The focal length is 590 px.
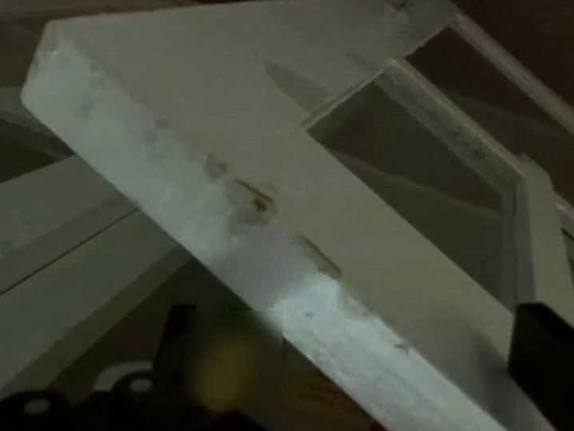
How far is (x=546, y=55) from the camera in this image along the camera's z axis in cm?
98.5

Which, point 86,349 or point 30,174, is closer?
point 86,349

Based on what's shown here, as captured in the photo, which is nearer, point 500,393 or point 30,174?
point 500,393

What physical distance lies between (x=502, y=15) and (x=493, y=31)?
0.03 metres

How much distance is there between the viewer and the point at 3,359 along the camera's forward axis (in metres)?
0.26

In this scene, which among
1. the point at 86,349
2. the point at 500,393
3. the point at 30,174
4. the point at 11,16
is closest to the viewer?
the point at 500,393

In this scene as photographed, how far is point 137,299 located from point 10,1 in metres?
0.74

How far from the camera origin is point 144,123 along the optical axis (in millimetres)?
146

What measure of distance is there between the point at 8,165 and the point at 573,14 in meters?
0.88

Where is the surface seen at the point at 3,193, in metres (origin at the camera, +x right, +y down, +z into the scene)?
(-0.173, -0.013, 0.349)

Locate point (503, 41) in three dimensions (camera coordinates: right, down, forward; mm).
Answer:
(349, -281, 997)

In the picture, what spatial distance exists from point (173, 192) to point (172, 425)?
68mm

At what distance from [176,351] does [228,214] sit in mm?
37

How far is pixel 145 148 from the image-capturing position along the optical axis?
148 millimetres

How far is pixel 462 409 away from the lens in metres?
0.15

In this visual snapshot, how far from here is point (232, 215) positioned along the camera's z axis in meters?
0.15

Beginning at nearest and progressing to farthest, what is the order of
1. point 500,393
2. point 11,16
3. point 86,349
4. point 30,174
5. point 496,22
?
point 500,393 < point 86,349 < point 30,174 < point 11,16 < point 496,22

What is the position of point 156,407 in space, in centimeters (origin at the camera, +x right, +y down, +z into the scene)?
(-2.4, 3.5, 10.6)

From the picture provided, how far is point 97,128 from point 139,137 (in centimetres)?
1.2

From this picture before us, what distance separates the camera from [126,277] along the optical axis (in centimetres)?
34.0

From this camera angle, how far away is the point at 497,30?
1.00 metres

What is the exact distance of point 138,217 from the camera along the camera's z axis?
39.8 cm
